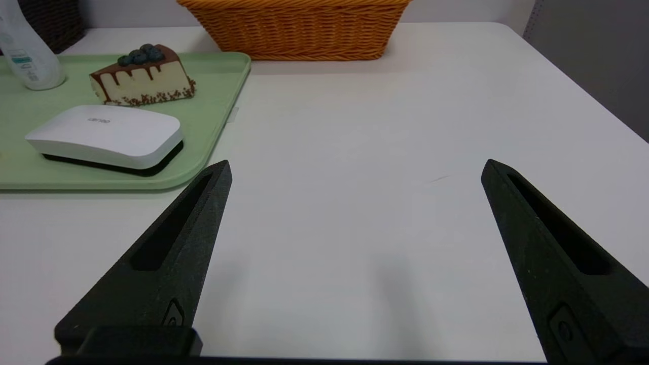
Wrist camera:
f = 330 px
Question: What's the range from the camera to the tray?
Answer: approx. 42.5 cm

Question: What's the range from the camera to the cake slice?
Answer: approx. 35.0 cm

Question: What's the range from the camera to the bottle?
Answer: approx. 37.9 cm

